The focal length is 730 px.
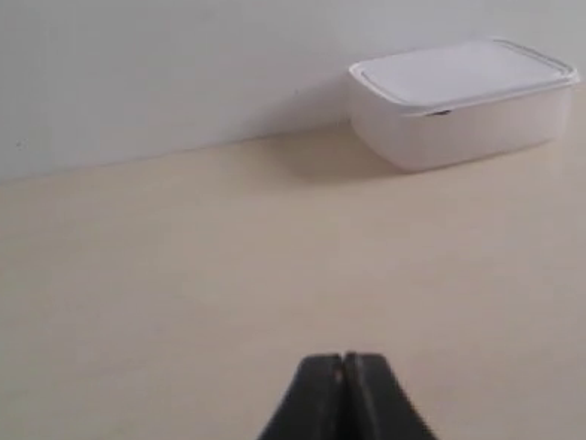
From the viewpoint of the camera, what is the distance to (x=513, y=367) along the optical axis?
40.1 cm

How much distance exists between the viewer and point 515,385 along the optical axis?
15.35 inches

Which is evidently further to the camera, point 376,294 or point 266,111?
point 266,111

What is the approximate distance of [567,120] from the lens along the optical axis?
0.687 meters

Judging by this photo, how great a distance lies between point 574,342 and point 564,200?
172mm

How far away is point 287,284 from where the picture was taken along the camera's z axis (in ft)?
1.602

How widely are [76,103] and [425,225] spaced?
0.315 metres

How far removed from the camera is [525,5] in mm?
712

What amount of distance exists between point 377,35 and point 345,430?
626 millimetres

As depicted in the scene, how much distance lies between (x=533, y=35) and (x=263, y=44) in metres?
0.282

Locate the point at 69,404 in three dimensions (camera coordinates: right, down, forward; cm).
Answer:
(-12.0, 10.0, 40.7)

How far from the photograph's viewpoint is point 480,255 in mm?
499

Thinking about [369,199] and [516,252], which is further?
[369,199]

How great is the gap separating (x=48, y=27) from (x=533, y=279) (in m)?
0.419

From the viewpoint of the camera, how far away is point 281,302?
1.551 feet

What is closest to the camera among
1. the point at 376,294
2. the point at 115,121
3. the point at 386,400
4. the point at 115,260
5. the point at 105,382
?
the point at 386,400

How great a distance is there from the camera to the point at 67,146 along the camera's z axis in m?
0.654

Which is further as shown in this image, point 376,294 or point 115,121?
point 115,121

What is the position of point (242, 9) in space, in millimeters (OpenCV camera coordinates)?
(-43, -181, 635)

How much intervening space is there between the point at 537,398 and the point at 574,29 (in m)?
0.493

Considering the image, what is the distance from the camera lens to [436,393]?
0.390 m

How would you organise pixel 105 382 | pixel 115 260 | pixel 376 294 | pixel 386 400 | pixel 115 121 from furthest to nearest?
pixel 115 121 > pixel 115 260 > pixel 376 294 > pixel 105 382 > pixel 386 400

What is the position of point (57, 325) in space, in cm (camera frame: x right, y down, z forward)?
(-14.6, 6.6, 46.9)
